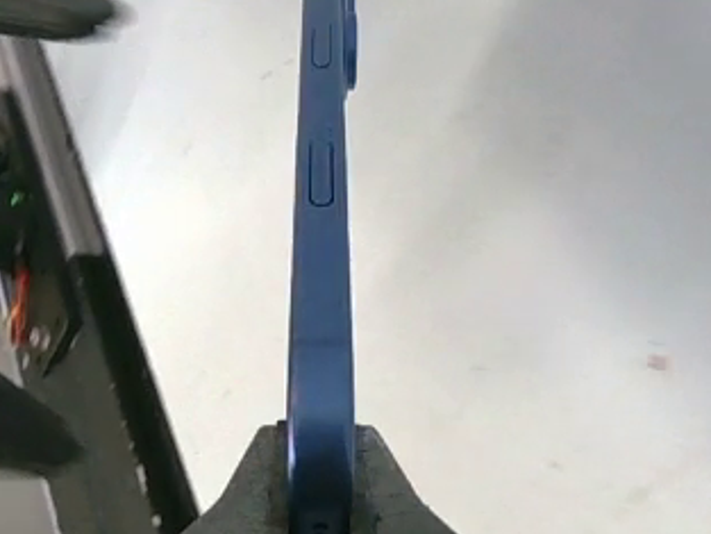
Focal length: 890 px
I'd like the distance from the camera to point (360, 28). Tell me briefly.
0.334 meters from the camera.

I need to know which is nearer the camera, point (387, 10) or point (573, 437). Tell me briefly.
Point (573, 437) is closest.

Less than 0.2 meters between the lens and point (628, 346)? Yes or no?
No

What distance is point (534, 219) from the camera at? Tell me briefly.
0.270 meters.

How far away from the viewer does point (523, 307) sit? Tell me briefly.
Somewhere near 0.272 meters.

Tell me the distance between the camera and point (614, 230). Tell me briefly.
That's 0.248 meters.

